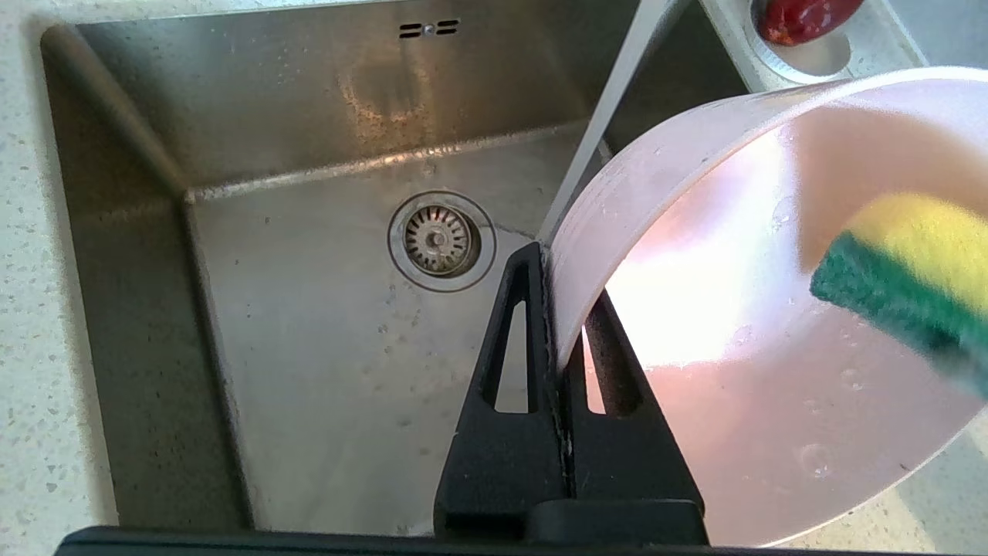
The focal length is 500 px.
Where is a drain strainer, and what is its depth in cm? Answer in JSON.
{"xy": [441, 230], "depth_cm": 54.6}
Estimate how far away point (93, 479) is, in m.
0.222
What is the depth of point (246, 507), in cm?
42.3
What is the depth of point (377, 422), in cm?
47.1
